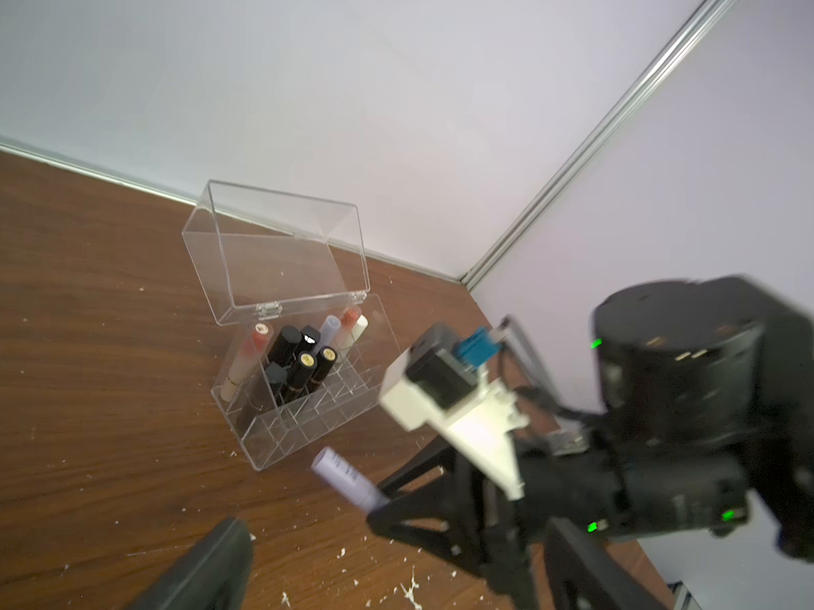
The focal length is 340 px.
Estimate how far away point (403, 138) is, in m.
0.59
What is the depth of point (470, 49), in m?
0.52
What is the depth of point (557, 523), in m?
0.09
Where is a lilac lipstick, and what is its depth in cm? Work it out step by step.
Position in the image: (348, 478)
Endpoints: (317, 455), (379, 508)
Apparent size = √((379 − 317)² + (508 − 455)²) = 82 px
Actual size ≈ 5.6 cm
Distance from the camera = focal length × actual size ÷ apparent size = 340 × 5.6 ÷ 82 = 23.2 cm
